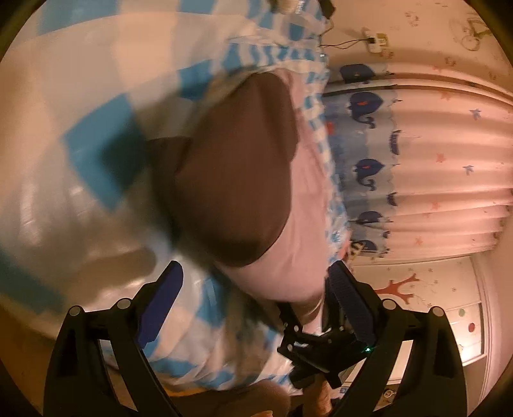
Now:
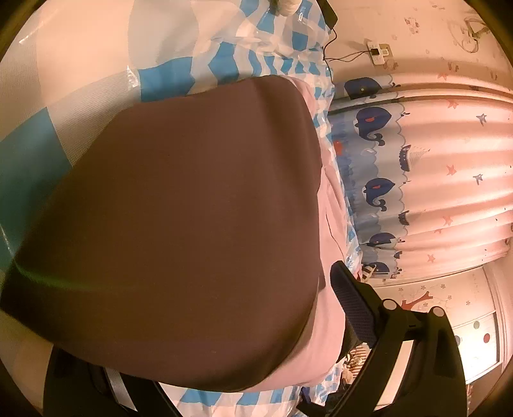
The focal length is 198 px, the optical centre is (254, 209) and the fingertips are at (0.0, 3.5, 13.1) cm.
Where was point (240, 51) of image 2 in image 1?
[244, 48]
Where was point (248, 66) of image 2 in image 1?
[250, 58]
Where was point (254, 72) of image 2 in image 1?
[255, 63]
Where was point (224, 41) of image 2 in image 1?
[233, 42]
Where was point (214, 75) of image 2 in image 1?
[225, 70]
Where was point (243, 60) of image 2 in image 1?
[247, 54]
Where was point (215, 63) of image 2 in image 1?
[226, 60]
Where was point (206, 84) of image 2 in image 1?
[220, 78]
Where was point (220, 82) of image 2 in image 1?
[228, 75]
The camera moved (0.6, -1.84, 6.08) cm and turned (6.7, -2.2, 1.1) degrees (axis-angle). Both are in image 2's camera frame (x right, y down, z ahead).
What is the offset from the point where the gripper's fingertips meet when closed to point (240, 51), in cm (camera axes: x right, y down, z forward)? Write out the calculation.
Same point in image 1: (244, 48)
Lens distortion: too large to triangulate
Estimated depth ≈ 18.1 cm
Right of the camera ≈ -1.7 cm
Down from the camera ≈ -18.9 cm
Offset = (right, down, depth) - fingertips = (-1.7, -18.9, 18.1) - (0.0, 3.5, 13.1) = (-1.7, -22.4, 5.0) cm
Is that point where the fingertips would close? no
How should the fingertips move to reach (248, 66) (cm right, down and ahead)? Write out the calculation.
Same point in image 1: (250, 58)
Lens distortion: too large to triangulate
Estimated depth ≈ 20.9 cm
Right of the camera ≈ -0.8 cm
Down from the camera ≈ -18.7 cm
Offset = (right, down, depth) - fingertips = (-0.8, -18.7, 20.9) - (0.0, 3.5, 13.1) = (-0.8, -22.2, 7.8) cm
Is that point where the fingertips would close? no
